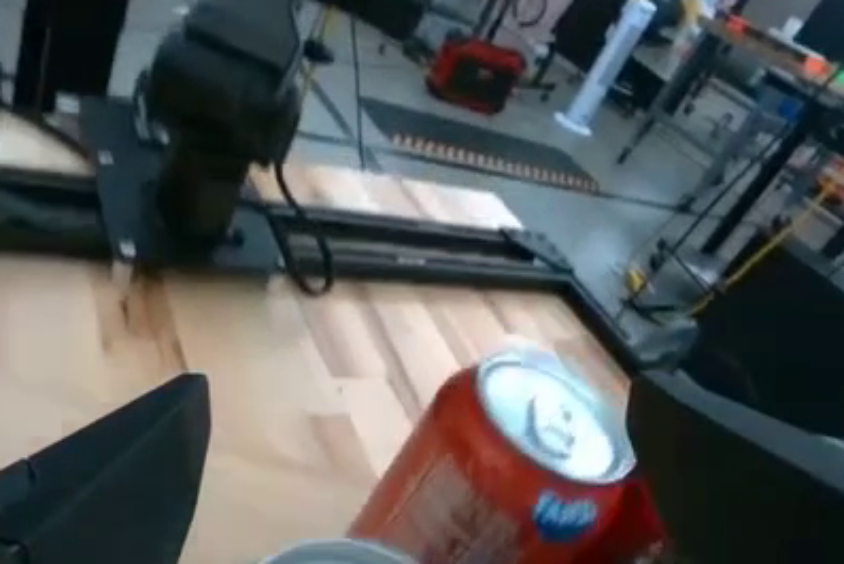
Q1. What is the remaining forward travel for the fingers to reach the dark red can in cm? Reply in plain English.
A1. About 6.7 centimetres, forward only.

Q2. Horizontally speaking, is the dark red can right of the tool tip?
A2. yes

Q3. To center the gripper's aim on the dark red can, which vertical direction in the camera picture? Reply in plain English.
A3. The gripper should go down.

